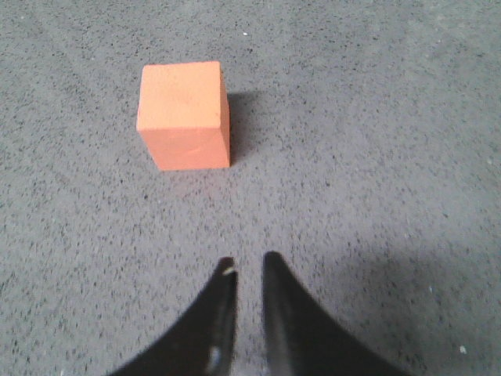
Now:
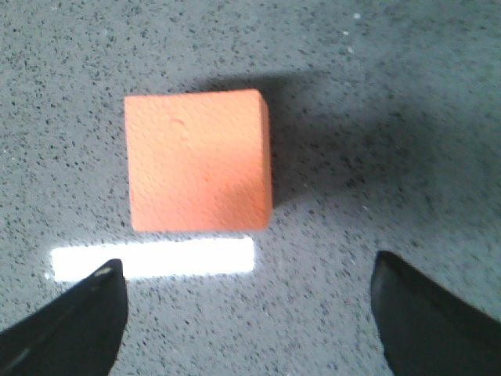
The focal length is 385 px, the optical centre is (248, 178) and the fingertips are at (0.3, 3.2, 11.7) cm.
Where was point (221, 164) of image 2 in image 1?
[194, 95]
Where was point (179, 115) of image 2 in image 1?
[173, 73]
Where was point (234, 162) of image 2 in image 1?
[202, 94]
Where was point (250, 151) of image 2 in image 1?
[212, 89]
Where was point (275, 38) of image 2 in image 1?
[235, 76]
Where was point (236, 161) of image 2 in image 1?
[203, 94]
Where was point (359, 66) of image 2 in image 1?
[285, 88]
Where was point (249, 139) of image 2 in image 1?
[212, 84]
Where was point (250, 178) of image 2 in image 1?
[211, 101]
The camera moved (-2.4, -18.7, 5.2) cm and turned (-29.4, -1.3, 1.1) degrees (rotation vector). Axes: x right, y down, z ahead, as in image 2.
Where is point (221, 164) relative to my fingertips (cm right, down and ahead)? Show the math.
Same point in image 1: (194, 95)
Lens distortion: small
Without the rotation = (194, 95) rotated by (29.4, 1.3, -1.1) degrees = (184, -161)
Parallax in y = -161 − 164 = -325 px
Pixels from centre = -161 − 178 = -339 px
Depth = (focal length × move down − pixels from centre × move ahead) / parallax = (385 × (-18.7) − (-339) × 5.2) / (-325) = (-7199.5 − (-1762.8)) / (-325) = -5436.7 / (-325) = 16.7 cm
Right of the camera = (x − centre x) × depth / focal length = (221 − 248) × 16.7 / 385 = -1.2 cm
Down from the camera = (y − centre y) × depth / focal length = (164 − 178) × 16.7 / 385 = -0.6 cm
From the fingertips = (right, down, depth) − fingertips = (-1.2, -0.6, 16.7) − (0.3, 3.2, 11.7) = (-1.5, -3.8, 5.0) cm
Between the fingers? no
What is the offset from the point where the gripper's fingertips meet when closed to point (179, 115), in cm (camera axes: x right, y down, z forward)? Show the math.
Same point in image 1: (173, 73)
Lens distortion: small
Without the rotation = (173, 73) rotated by (29.4, 1.3, -1.1) degrees = (152, -199)
Parallax in y = -199 − 115 = -314 px
Pixels from centre = -199 − 178 = -377 px
Depth = (focal length × move down − pixels from centre × move ahead) / parallax = (385 × (-18.7) − (-377) × 5.2) / (-314) = (-7199.5 − (-1960.4)) / (-314) = -5239.1 / (-314) = 16.7 cm
Right of the camera = (x − centre x) × depth / focal length = (179 − 248) × 16.7 / 385 = -3.0 cm
Down from the camera = (y − centre y) × depth / focal length = (115 − 178) × 16.7 / 385 = -2.7 cm
From the fingertips = (right, down, depth) − fingertips = (-3.0, -2.7, 16.7) − (0.3, 3.2, 11.7) = (-3.3, -5.9, 5.0) cm
Between the fingers? no
